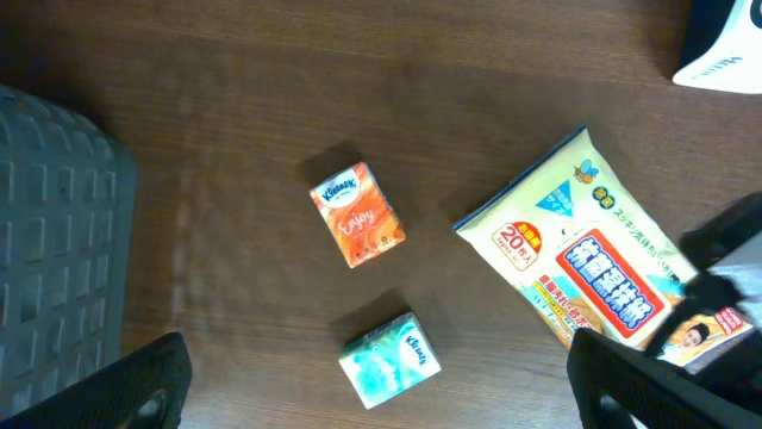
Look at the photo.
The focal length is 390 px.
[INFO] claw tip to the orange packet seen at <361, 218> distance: 9.0 inches
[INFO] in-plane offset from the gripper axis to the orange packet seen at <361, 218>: left: 0.7 inches, down: 2.8 inches
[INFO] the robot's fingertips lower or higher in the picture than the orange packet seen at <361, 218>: lower
